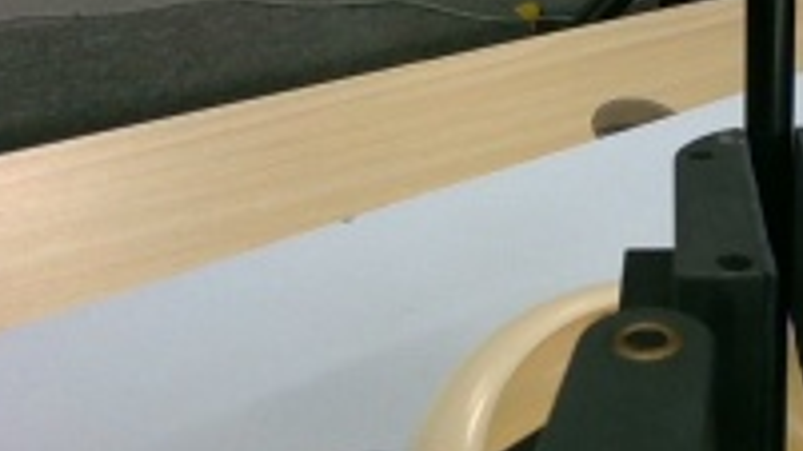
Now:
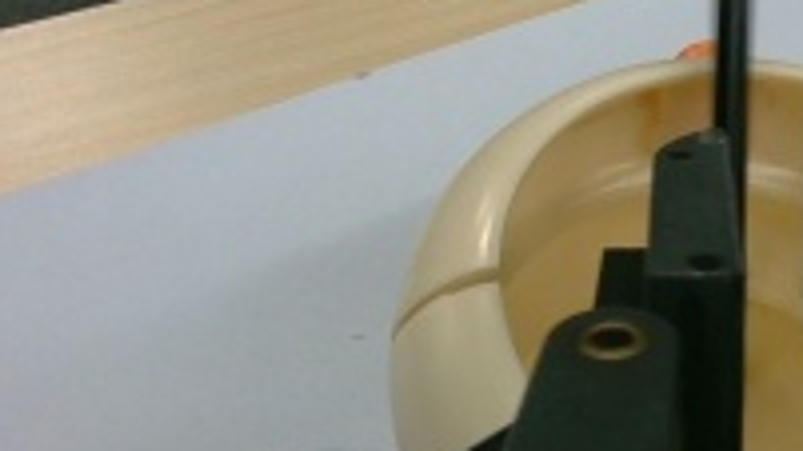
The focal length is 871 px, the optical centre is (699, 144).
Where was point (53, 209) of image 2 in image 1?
[63, 342]
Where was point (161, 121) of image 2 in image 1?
[158, 250]
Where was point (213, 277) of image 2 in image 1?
[206, 413]
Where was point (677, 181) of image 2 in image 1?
on the gripper
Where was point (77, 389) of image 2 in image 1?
out of view
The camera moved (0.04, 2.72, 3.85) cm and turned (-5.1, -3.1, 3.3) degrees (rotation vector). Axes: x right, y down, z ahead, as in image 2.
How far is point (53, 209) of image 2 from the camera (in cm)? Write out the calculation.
Same point in image 1: (63, 342)
Lens distortion: too large to triangulate
Depth ≈ 22.0 cm
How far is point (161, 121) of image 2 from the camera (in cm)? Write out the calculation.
Same point in image 1: (158, 250)
Lens distortion: small
Corrected for the turn = (158, 250) rotated by (5.1, 3.1, -3.3) degrees = (230, 198)
Shift in y = 198 - 121 = 77 px
Pixels from centre = 198 - 144 = 54 px
Depth = (focal length * move down - pixels from centre * move ahead) / shift = (871 * 2.72 - 54 * 3.85) / 77 = (2369.12 - 207.9) / 77 = 2161.22 / 77 = 28.1 cm
